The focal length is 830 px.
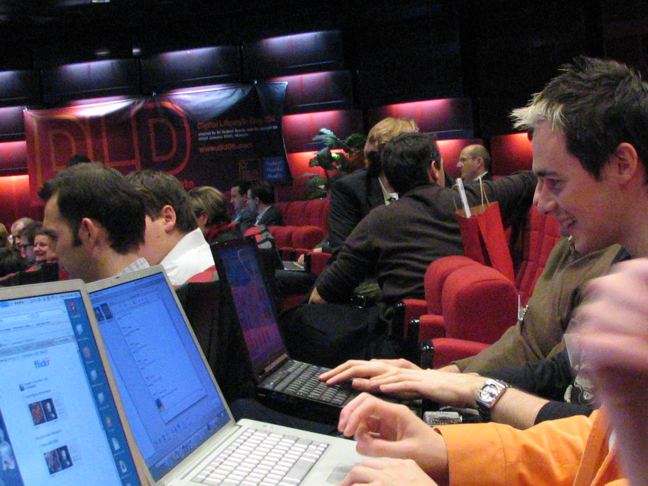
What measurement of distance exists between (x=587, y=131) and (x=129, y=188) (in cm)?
145

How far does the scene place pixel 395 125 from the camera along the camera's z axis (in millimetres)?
5664

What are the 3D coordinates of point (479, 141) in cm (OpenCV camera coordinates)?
(209, -137, 1107)

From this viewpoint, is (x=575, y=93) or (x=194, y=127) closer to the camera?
(x=575, y=93)

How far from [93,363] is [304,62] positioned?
11.2 metres

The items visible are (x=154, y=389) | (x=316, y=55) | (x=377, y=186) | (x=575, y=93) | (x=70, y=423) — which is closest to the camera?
(x=70, y=423)

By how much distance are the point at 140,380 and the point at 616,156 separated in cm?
122

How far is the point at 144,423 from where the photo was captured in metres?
1.25

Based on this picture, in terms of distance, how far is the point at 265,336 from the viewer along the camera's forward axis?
2.25 meters

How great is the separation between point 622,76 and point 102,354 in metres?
1.45

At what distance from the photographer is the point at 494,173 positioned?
11022 millimetres

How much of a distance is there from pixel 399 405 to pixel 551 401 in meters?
0.39

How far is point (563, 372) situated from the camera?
212cm

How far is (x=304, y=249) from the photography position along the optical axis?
8.80m

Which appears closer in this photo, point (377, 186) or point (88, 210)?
point (88, 210)

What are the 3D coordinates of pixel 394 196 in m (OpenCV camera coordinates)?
(0.46, -0.30, 5.37)

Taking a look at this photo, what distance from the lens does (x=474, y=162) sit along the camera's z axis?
24.6 feet

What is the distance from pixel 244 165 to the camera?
482 inches

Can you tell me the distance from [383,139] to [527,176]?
1503 mm

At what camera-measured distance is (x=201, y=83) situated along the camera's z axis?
12.5 m

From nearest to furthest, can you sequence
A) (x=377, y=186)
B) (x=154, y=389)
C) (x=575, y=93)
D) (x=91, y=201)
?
(x=154, y=389), (x=575, y=93), (x=91, y=201), (x=377, y=186)

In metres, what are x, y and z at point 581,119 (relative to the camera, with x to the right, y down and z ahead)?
(0.61, -0.30, 1.95)

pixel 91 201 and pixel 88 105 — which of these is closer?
pixel 91 201
